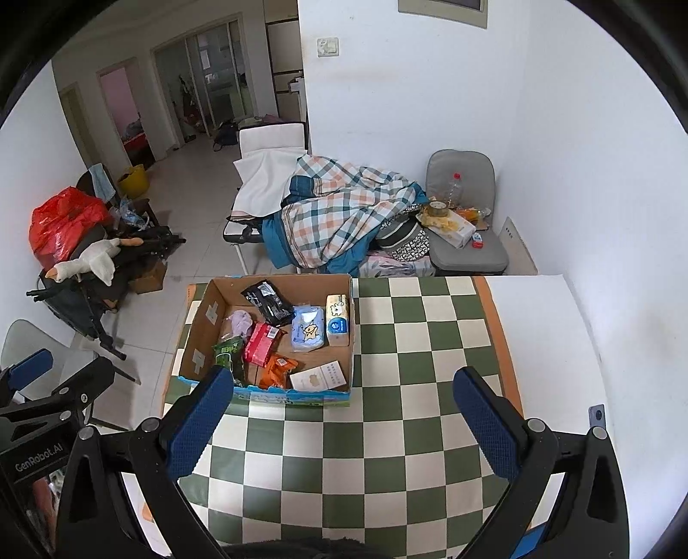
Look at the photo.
the spot at pixel 300,147/the spot at pixel 235,84 closer to camera ... spot at pixel 300,147
camera depth of the spot at pixel 253,441 (millimeters) ... 444
the spot at pixel 362,194/the spot at pixel 542,413 farther from lens ... spot at pixel 362,194
deeper object, the spot at pixel 552,176 vs the spot at pixel 286,148 ... spot at pixel 286,148
